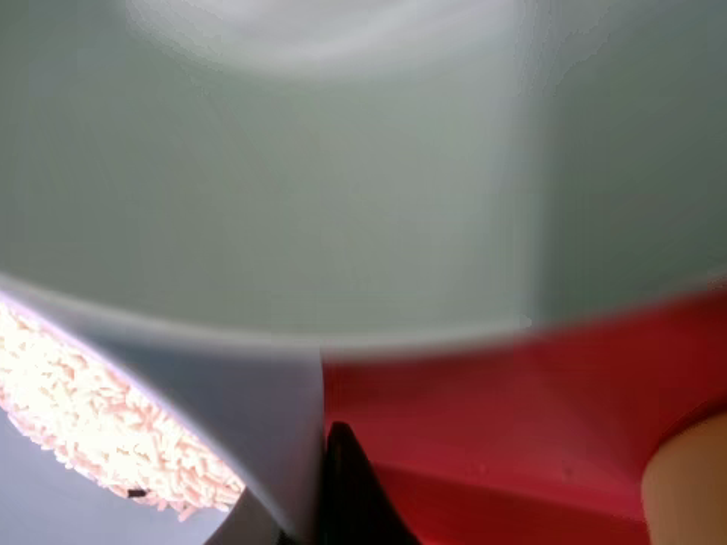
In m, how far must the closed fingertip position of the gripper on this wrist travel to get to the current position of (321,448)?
0.012

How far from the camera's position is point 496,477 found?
5.71 inches

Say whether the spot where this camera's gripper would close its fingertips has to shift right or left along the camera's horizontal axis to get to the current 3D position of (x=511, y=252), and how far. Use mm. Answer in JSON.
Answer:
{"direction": "right", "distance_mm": 39}

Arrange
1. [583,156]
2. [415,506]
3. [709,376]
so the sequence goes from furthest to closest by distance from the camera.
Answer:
[415,506] > [709,376] > [583,156]

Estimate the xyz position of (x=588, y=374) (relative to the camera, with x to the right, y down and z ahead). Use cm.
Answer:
(5.1, 2.3, 11.7)

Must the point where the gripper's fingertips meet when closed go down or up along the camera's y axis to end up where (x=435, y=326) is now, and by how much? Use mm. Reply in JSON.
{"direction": "up", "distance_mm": 22}

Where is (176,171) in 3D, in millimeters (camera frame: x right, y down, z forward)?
(-39, -21, 100)

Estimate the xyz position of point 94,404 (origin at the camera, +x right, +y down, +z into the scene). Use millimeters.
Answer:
(-70, 34, 121)

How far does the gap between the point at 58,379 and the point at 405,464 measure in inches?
3.88

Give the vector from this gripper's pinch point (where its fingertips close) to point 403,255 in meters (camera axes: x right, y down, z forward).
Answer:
(0.017, -0.038, 0.009)

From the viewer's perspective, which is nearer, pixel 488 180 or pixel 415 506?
pixel 488 180

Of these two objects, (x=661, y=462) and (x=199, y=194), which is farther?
(x=661, y=462)

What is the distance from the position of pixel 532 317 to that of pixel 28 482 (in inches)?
5.26

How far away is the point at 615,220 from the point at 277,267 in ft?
0.218

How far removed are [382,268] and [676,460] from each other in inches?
3.29

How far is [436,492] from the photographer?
0.502ft

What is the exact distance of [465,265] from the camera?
0.104 meters

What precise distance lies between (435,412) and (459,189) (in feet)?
0.208

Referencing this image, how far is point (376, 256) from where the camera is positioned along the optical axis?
105 mm

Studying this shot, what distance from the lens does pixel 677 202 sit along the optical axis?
91mm

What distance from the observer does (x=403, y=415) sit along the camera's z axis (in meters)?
0.132

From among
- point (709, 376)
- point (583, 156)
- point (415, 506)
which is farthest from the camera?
point (415, 506)

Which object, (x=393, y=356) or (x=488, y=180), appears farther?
(x=393, y=356)

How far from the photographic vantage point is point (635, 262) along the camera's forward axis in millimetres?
99

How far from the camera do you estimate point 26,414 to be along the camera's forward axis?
123 mm

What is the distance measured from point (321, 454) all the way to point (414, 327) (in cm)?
4.2

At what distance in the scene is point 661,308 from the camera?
0.104m
